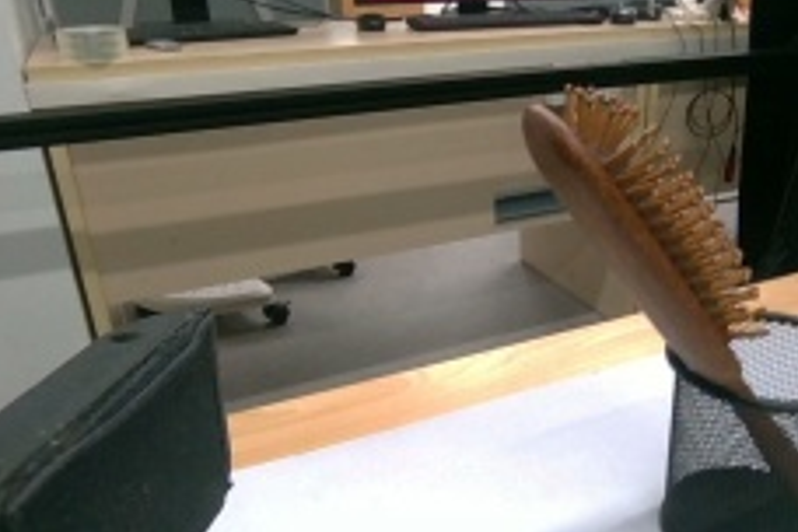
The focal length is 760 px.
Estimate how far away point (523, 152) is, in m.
1.613
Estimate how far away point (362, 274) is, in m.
2.285
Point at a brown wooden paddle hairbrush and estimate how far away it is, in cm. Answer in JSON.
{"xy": [631, 194], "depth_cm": 25.9}
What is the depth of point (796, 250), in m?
1.571
